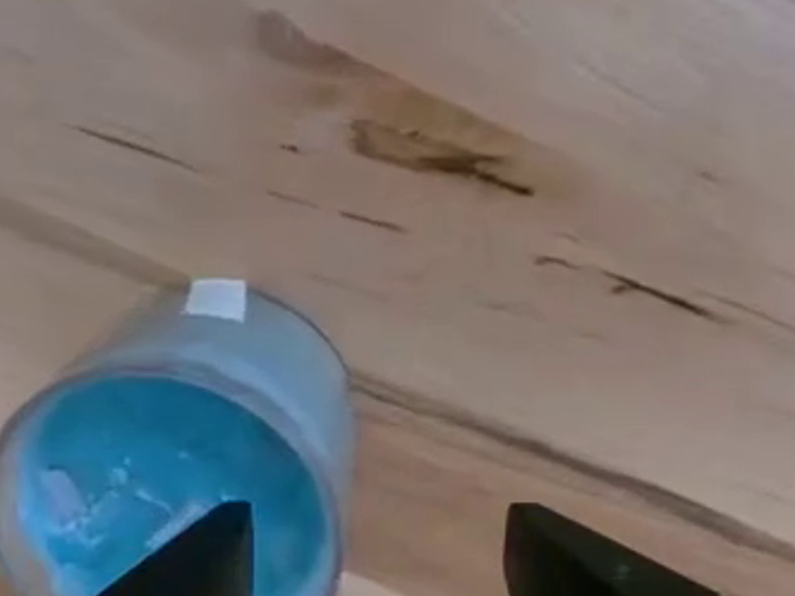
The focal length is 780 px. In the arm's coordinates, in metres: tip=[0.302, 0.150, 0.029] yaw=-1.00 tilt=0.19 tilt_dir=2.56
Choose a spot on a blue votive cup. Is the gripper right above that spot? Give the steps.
Blue votive cup: pixel (171, 484)
Spot straight below the gripper: (414, 406)
Gap right in the picture ≈ -0.034 m
Gap up in the picture ≈ 0.003 m
Picture right, in the arm's axes = (cos(yaw), sin(yaw)) = (cos(-1.00), sin(-1.00)) = (0.540, -0.841)
Picture up, in the arm's axes = (-sin(yaw), cos(yaw)) = (0.841, 0.540)
Move = gap right × picture right + gap up × picture up = -0.034 × (0.540, -0.841) + 0.003 × (0.841, 0.540) = (-0.016, 0.030) m
Target = tip + move = (0.302, 0.150) + (-0.016, 0.030) = (0.286, 0.180) m
Length of the move = √((-0.016)² + 0.030²) = 0.034 m
Lined up (within 0.02 m)? 0.034 ≥ 0.02, so no
